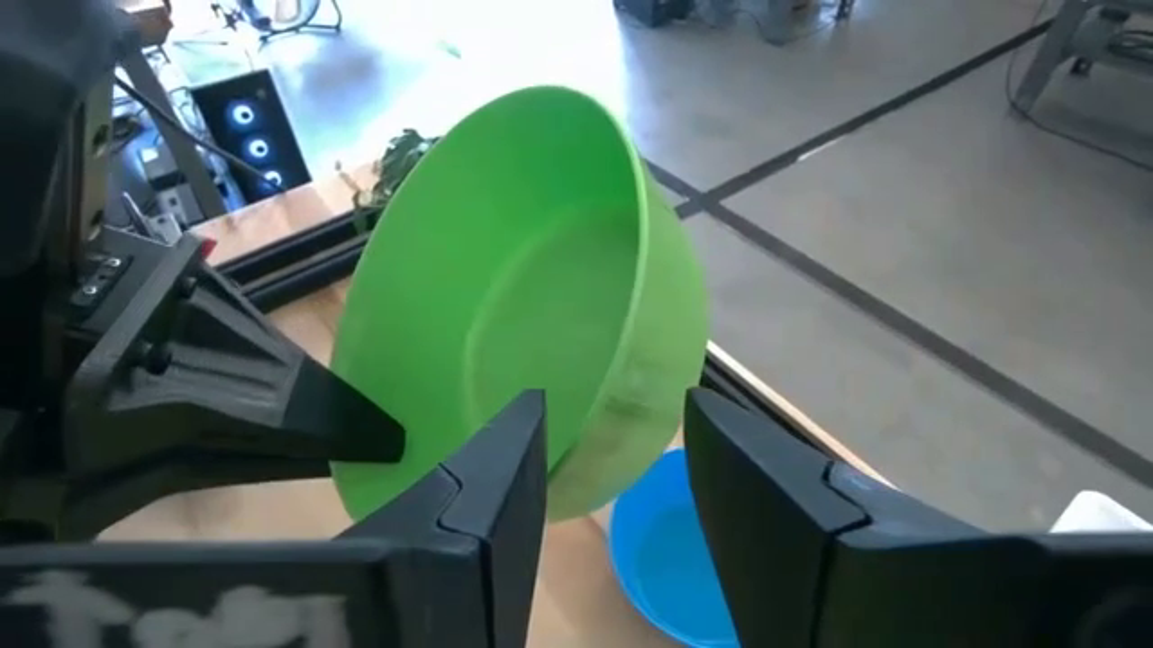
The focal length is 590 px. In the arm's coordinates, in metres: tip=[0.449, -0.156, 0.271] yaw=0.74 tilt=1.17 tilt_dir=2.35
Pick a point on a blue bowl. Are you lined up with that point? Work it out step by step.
Blue bowl: pixel (662, 564)
Going straight down, the gripper lands at: (632, 428)
Error right in the picture ≈ 0.020 m
Error up in the picture ≈ 0.094 m (as if seen from straight overhead; perspective puts the point's pixel below the landing spot)
Picture right, in the arm's axes = (cos(yaw), sin(yaw)) = (cos(0.74), sin(0.74)) = (0.738, 0.674)
Picture up, in the arm's axes = (-sin(yaw), cos(yaw)) = (-0.674, 0.738)
Move = error right × picture right + error up × picture up = 0.020 × (0.738, 0.674) + 0.094 × (-0.674, 0.738) = (-0.049, 0.083) m
New position = tip + move = (0.449, -0.156) + (-0.049, 0.083) = (0.400, -0.073) m
Distance to move = √((-0.049)² + 0.083²) = 0.096 m
Lined up (within 0.02 m)? 0.096 ≥ 0.02, so no
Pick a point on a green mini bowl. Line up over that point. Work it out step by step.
Green mini bowl: pixel (526, 288)
Going straight down, the gripper lands at: (632, 428)
Error right in the picture ≈ -0.031 m
Error up in the picture ≈ 0.085 m
Picture right, in the arm's axes = (cos(yaw), sin(yaw)) = (cos(0.74), sin(0.74)) = (0.738, 0.674)
Picture up, in the arm's axes = (-sin(yaw), cos(yaw)) = (-0.674, 0.738)
Move = error right × picture right + error up × picture up = -0.031 × (0.738, 0.674) + 0.085 × (-0.674, 0.738) = (-0.080, 0.042) m
New position = tip + move = (0.449, -0.156) + (-0.080, 0.042) = (0.369, -0.114) m
Distance to move = √((-0.080)² + 0.042²) = 0.090 m
Lined up to begin with (within 0.02 m)? 0.090 ≥ 0.02, so no
